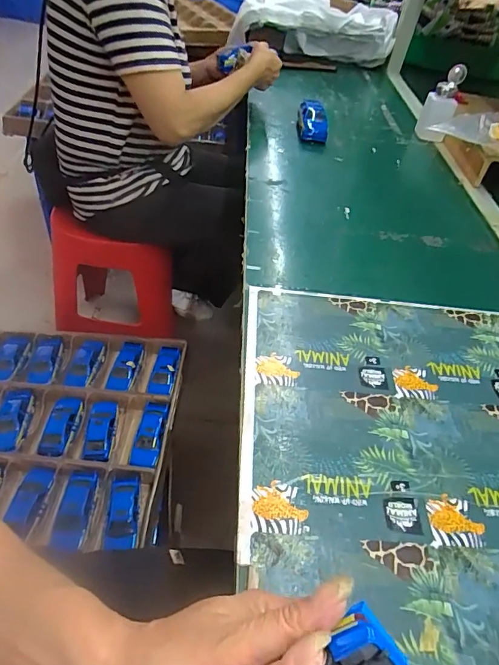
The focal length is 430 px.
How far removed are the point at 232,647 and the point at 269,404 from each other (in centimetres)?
22.4

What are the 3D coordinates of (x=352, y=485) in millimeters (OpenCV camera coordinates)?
(87, 129, 364)

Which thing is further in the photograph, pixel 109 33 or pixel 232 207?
pixel 232 207

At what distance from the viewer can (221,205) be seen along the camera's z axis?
0.987m

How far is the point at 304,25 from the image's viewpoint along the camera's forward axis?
120.0cm

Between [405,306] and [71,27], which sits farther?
[71,27]

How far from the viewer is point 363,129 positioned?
0.909 m

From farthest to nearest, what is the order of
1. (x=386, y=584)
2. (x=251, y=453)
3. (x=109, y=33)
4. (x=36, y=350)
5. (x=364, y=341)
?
1. (x=36, y=350)
2. (x=109, y=33)
3. (x=364, y=341)
4. (x=251, y=453)
5. (x=386, y=584)

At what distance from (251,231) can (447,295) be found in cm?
27.4

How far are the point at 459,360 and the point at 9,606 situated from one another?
0.457 metres

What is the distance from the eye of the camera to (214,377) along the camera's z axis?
1309 mm

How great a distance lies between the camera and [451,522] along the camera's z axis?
0.352 metres

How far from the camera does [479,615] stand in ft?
1.006

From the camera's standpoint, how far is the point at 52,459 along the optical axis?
2.373 feet

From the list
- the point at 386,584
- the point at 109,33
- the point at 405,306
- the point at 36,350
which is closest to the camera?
the point at 386,584

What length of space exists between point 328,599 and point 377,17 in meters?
1.540

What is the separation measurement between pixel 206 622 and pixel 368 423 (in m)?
0.241

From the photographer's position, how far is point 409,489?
1.202 ft

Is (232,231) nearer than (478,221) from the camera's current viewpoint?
No

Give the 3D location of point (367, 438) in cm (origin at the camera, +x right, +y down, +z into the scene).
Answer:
(10.8, 9.8, 39.6)

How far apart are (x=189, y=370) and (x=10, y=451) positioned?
0.631m

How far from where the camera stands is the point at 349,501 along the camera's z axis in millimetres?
354

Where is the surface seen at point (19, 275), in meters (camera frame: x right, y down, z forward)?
(-0.871, -0.217, 1.634)
